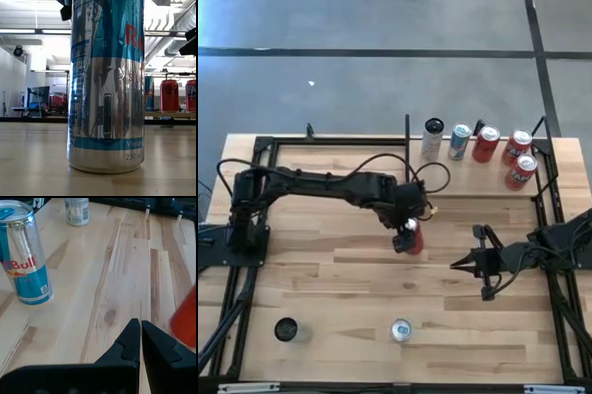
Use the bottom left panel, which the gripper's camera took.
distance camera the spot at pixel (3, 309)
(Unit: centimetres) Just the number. 28.9
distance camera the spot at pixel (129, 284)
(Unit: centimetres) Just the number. 33.2
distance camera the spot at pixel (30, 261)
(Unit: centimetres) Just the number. 23.6
